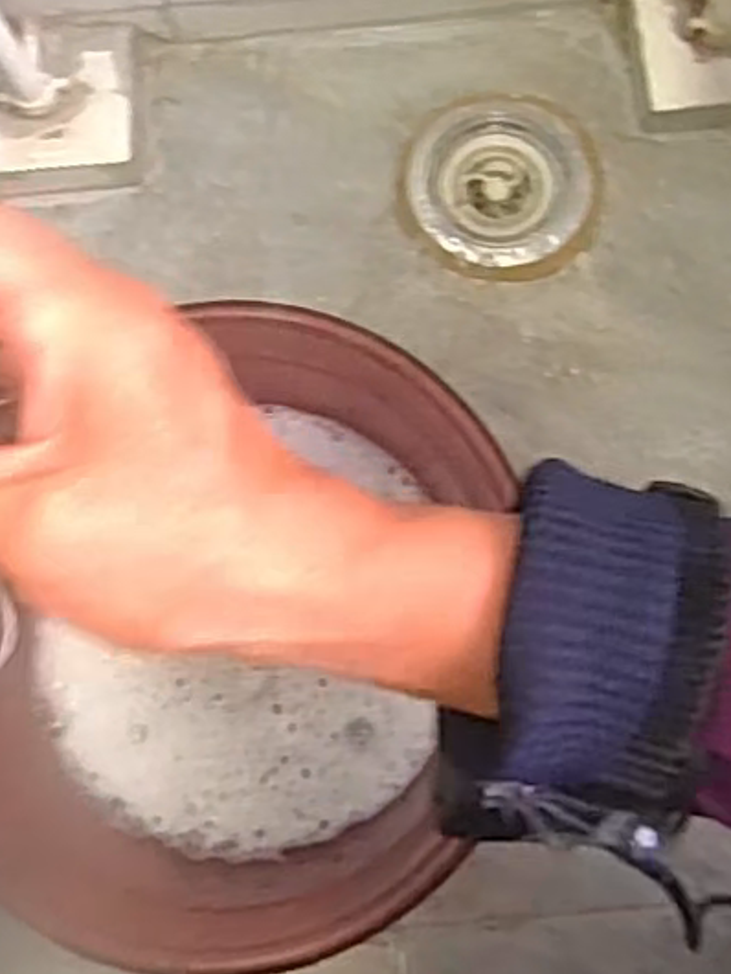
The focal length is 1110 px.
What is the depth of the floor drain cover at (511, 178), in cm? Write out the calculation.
Endpoints: (398, 188), (602, 188)
Actual span ≈ 13.7 cm
Apparent span = 602 - 398 = 204 px
Distance from the camera = focal length × actual span / apparent span = 1110 × 13.7 / 204 = 74.5 cm
